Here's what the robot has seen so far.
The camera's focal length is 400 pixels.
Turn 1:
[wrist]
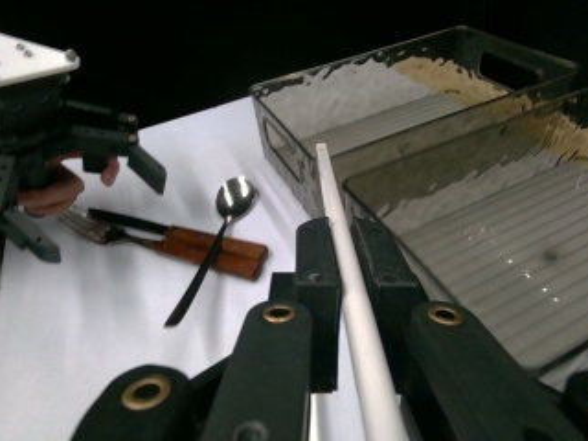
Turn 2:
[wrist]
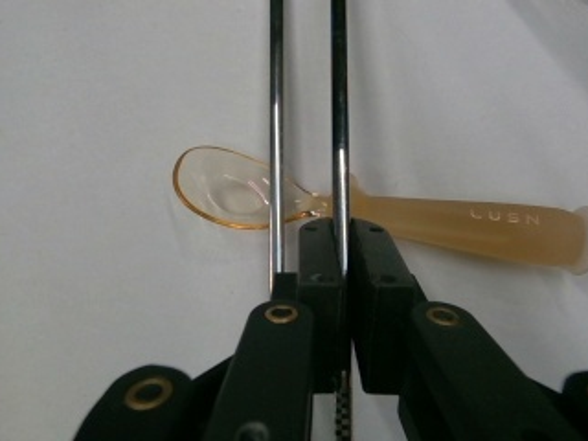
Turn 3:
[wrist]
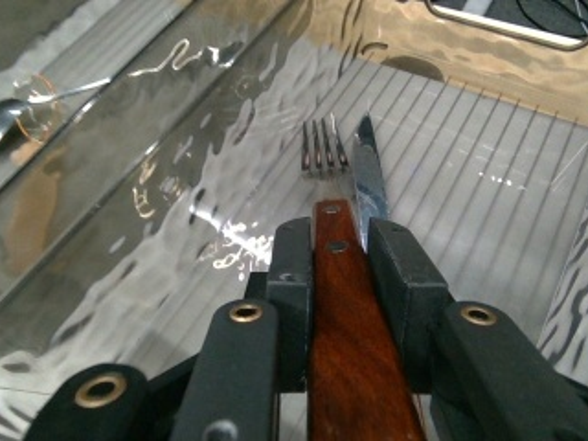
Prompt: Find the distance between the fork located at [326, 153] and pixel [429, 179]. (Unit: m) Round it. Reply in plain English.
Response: Around 0.06 metres, point to point.

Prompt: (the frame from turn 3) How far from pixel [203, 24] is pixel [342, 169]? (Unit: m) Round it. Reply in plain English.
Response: About 0.10 metres, straight-line.

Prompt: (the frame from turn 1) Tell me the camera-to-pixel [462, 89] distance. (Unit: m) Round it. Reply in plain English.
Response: Depth: 0.48 metres.

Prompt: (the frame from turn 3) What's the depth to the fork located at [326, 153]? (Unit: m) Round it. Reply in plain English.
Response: Close to 0.22 metres.

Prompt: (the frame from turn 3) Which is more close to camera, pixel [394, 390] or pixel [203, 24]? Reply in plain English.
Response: Pixel [394, 390], I think.

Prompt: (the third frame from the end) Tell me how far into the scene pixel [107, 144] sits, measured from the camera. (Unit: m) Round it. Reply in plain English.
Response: Roughly 0.31 metres from the viewpoint.

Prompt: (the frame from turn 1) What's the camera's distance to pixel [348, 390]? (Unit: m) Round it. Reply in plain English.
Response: Looks like 0.24 metres.

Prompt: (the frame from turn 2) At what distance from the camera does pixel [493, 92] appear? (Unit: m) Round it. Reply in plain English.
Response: The camera is 0.15 metres from pixel [493, 92].

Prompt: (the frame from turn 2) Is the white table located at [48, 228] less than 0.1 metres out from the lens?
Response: no

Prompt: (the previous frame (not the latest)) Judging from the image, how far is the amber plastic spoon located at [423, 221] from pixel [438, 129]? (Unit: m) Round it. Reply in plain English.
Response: About 0.04 metres.

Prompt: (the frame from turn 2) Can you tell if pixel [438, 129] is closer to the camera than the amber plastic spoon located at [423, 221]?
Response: no

